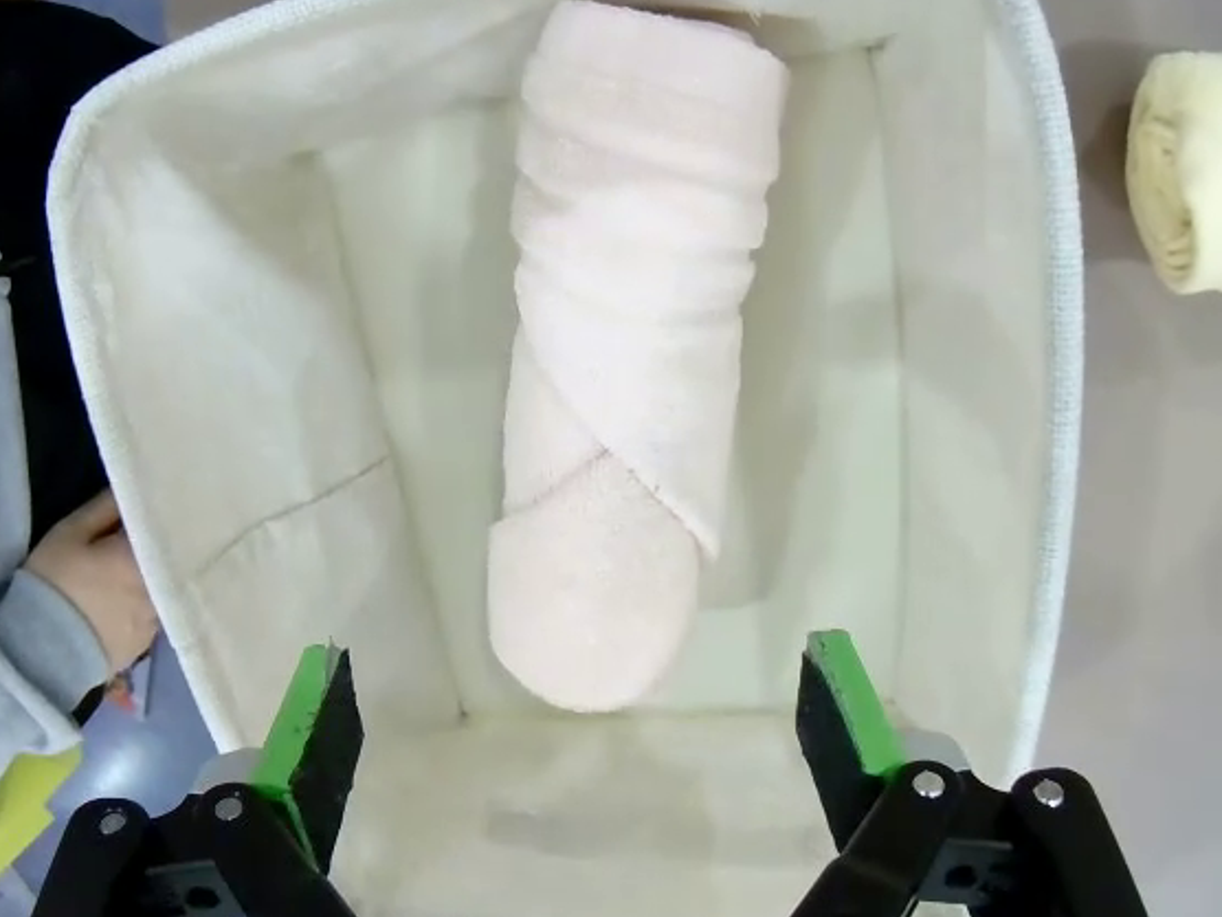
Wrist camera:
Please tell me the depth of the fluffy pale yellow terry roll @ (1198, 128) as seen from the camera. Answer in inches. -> About 6.4 in from the camera.
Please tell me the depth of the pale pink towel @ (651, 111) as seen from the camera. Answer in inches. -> About 7.3 in from the camera.
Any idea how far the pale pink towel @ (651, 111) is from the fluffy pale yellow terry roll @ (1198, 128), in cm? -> About 16.0 cm, straight-line.
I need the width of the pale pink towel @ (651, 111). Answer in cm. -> 6.4 cm, roughly.
